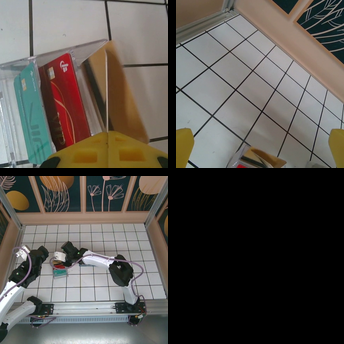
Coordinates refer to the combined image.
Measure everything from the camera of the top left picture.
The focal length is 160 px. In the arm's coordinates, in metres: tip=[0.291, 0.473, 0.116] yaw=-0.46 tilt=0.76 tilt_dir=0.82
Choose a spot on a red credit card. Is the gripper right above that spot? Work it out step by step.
Red credit card: pixel (62, 101)
Going straight down, the gripper lands at: (85, 133)
Offset right in the picture: about -0.028 m
Offset up in the picture: about 0.029 m
Picture right, in the arm's axes = (cos(yaw), sin(yaw)) = (cos(-0.46), sin(-0.46)) = (0.896, -0.444)
Picture up, in the arm's axes = (-sin(yaw), cos(yaw)) = (0.444, 0.896)
Move = offset right * picture right + offset up * picture up = -0.028 * (0.896, -0.444) + 0.029 * (0.444, 0.896) = (-0.012, 0.038) m
Target = tip + move = (0.291, 0.473) + (-0.012, 0.038) = (0.279, 0.511) m
Length of the move = sqrt((-0.012)^2 + 0.038^2) = 0.040 m
Lined up (within 0.02 m)? 0.040 >= 0.02, so no
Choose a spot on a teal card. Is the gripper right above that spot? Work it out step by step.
Teal card: pixel (31, 113)
Going straight down, the gripper lands at: (85, 133)
Offset right in the picture: about -0.055 m
Offset up in the picture: about 0.019 m
Picture right, in the arm's axes = (cos(yaw), sin(yaw)) = (cos(-0.46), sin(-0.46)) = (0.896, -0.444)
Picture up, in the arm's axes = (-sin(yaw), cos(yaw)) = (0.444, 0.896)
Move = offset right * picture right + offset up * picture up = -0.055 * (0.896, -0.444) + 0.019 * (0.444, 0.896) = (-0.041, 0.041) m
Target = tip + move = (0.291, 0.473) + (-0.041, 0.041) = (0.250, 0.514) m
Length of the move = sqrt((-0.041)^2 + 0.041^2) = 0.058 m
Lined up (within 0.02 m)? 0.058 >= 0.02, so no
